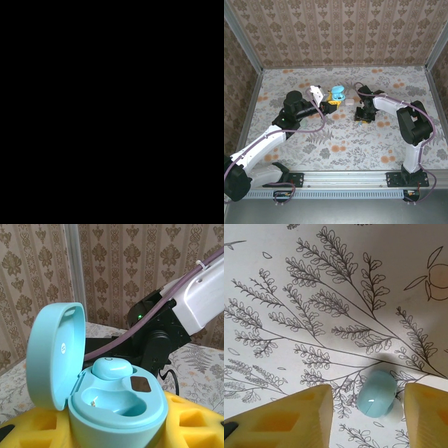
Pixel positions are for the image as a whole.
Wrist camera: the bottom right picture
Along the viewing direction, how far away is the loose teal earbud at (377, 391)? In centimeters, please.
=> 9.9
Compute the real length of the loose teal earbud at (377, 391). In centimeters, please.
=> 2.2
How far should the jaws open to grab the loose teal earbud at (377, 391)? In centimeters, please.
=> 1.5
